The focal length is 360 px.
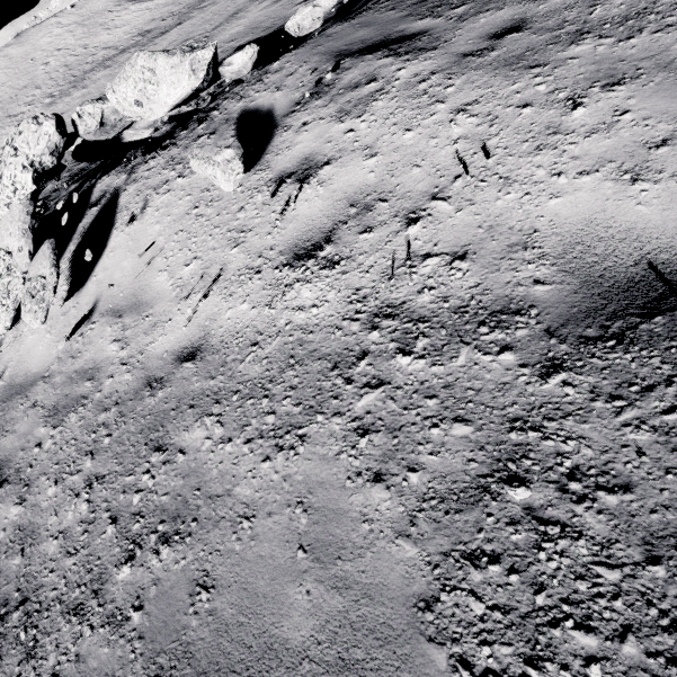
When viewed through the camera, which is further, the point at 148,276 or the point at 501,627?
the point at 148,276

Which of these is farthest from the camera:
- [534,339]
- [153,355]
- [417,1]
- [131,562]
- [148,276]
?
[417,1]

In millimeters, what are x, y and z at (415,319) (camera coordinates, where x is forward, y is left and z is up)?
(2315, -490, 125)

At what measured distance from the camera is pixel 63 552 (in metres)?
2.42

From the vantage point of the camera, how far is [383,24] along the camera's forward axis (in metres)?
4.43

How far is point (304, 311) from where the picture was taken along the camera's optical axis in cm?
275

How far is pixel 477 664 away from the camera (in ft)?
4.31

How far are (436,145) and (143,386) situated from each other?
10.4 feet

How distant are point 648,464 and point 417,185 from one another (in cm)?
226

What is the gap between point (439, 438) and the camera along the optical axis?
1.82 m

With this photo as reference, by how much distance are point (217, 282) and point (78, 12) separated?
79.1 metres

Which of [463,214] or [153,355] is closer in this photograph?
[463,214]

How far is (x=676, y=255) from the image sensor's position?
1.84 m

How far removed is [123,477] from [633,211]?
12.0 feet

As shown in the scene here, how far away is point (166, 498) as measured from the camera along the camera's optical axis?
2.32 m

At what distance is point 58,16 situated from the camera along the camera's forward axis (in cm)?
5420

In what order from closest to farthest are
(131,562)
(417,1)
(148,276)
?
(131,562) → (148,276) → (417,1)

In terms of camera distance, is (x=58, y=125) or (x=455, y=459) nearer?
(x=455, y=459)

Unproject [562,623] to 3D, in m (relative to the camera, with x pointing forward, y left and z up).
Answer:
(1.28, -0.78, -1.00)

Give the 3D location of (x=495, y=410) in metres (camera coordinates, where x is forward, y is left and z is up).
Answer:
(1.79, -0.77, -0.35)

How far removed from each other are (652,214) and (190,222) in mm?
4022

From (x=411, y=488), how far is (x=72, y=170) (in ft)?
107

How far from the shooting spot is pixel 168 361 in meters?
3.19
